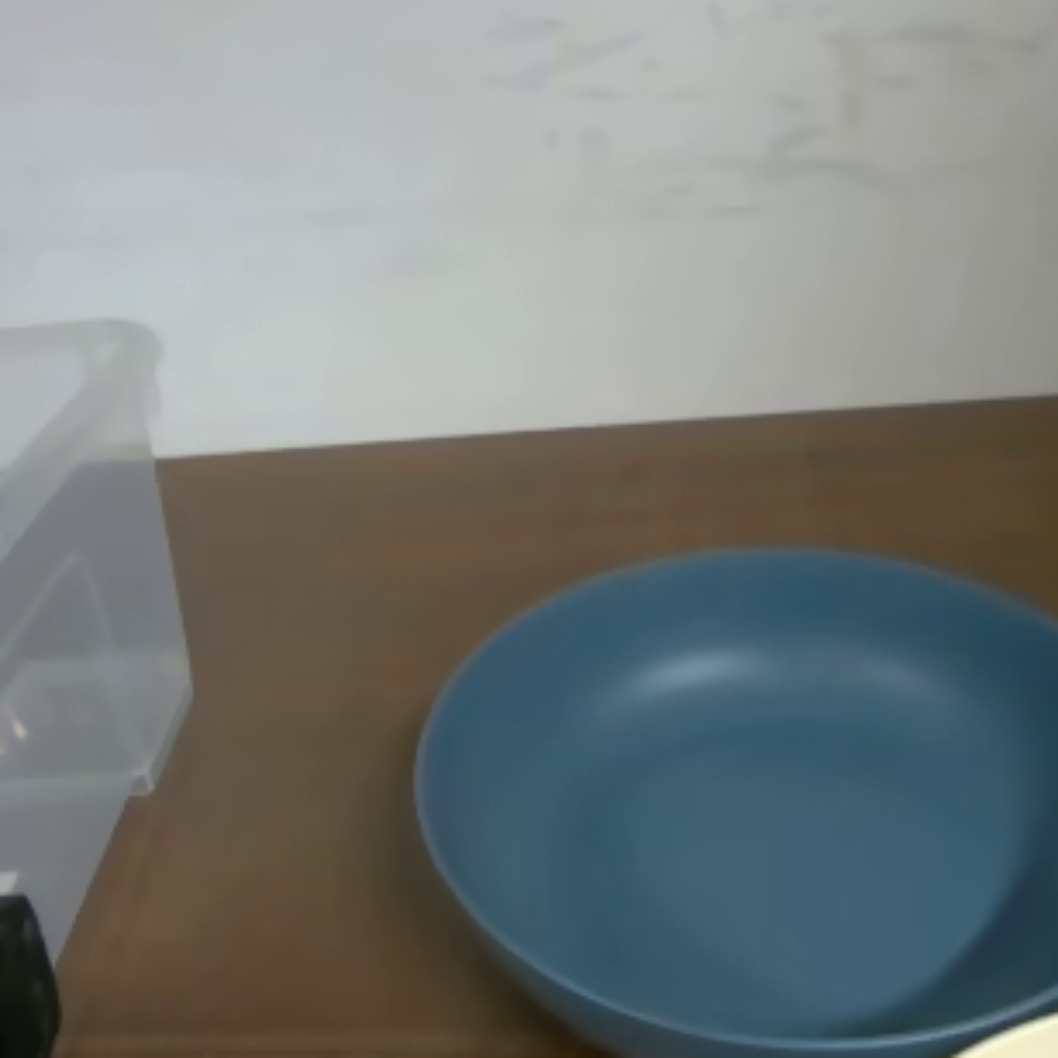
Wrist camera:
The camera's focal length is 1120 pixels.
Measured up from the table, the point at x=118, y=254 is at 112 millimetres.
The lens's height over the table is 245 millimetres.
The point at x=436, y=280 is 85 millimetres above the table.
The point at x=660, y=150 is 142 millimetres above the table.
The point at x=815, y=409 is 0 millimetres above the table.
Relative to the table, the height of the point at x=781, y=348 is 35 millimetres.
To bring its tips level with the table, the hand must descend 168 millimetres.
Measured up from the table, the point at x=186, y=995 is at 0 millimetres.
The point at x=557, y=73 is 182 millimetres above the table.
